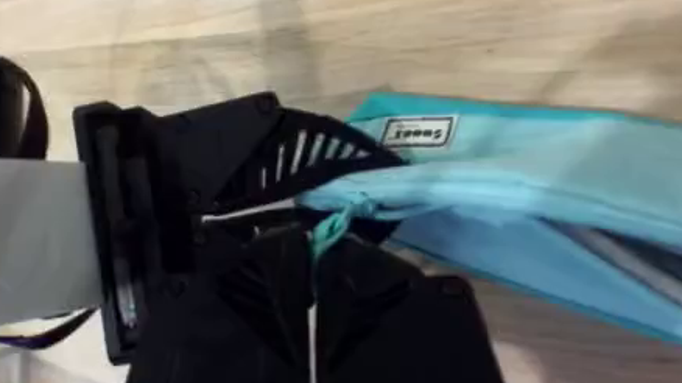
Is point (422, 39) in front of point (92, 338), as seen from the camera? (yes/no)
yes
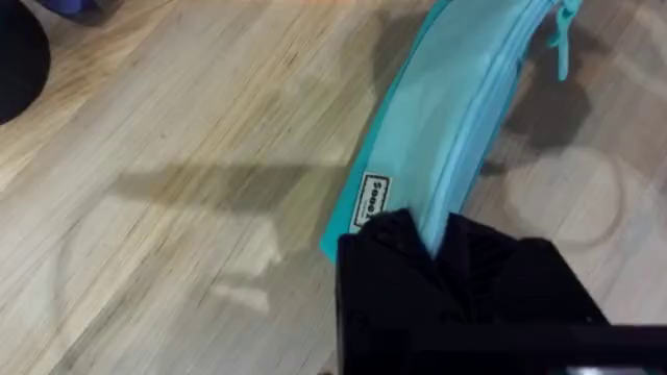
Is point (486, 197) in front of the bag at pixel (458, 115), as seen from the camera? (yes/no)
no
